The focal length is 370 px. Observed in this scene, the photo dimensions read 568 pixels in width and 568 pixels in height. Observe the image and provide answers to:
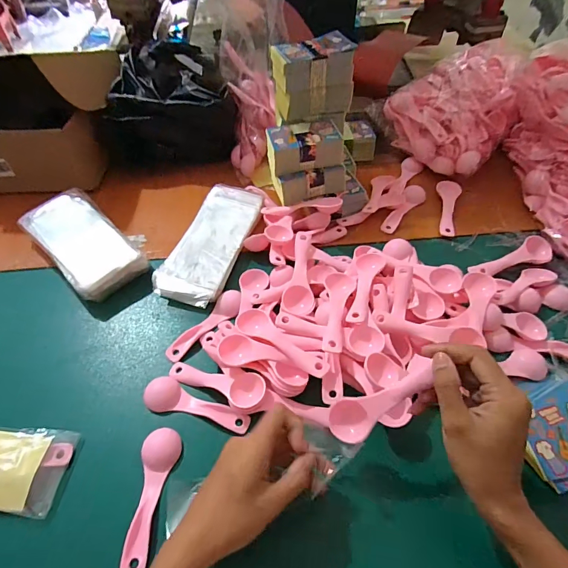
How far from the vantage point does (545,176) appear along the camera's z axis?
1.761 ft

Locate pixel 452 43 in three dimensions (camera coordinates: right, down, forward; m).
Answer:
(0.399, -0.569, 0.877)

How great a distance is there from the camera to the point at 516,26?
1599mm

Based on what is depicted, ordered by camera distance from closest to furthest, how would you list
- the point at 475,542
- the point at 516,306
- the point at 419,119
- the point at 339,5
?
the point at 475,542, the point at 516,306, the point at 419,119, the point at 339,5

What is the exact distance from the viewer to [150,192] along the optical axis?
591 millimetres

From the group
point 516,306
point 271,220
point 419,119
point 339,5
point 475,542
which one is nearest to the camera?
point 475,542

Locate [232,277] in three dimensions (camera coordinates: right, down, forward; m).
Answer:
(-0.067, -0.009, 0.484)

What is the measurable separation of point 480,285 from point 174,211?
440mm

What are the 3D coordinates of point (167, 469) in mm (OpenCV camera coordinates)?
(-106, 168, 336)

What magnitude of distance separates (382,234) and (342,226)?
58mm

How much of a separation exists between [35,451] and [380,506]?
12.42 inches

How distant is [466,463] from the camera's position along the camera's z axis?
261 millimetres

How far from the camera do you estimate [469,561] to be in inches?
11.54

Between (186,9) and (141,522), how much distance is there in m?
0.969

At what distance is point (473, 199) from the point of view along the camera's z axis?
0.580 metres

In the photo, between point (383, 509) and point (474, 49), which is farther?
point (474, 49)

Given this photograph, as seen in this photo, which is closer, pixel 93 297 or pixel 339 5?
pixel 93 297

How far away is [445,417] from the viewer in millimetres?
269

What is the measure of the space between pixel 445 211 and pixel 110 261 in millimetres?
465

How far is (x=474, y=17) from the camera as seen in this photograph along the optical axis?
78.2 centimetres

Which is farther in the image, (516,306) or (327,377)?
(516,306)

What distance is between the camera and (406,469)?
1.110 ft

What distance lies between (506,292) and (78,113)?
60.9cm
